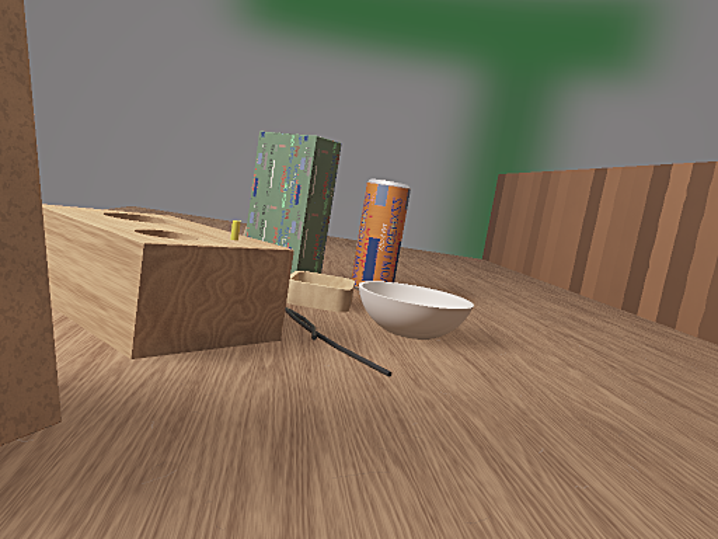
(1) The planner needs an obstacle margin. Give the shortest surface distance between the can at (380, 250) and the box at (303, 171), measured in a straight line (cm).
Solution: Roughly 4 cm
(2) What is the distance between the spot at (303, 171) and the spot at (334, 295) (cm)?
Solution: Roughly 16 cm
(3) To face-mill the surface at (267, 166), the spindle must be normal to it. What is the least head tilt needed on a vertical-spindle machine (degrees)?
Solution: Roughly 90°
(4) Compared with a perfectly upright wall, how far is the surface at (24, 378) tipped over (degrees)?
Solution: Roughly 13°
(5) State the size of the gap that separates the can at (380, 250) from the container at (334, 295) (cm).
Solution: Roughly 6 cm
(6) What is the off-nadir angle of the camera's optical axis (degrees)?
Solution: Roughly 83°
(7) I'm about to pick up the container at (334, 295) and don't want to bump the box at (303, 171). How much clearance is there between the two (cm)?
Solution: Roughly 2 cm
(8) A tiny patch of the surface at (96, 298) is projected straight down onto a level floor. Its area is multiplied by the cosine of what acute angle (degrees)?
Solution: Roughly 90°
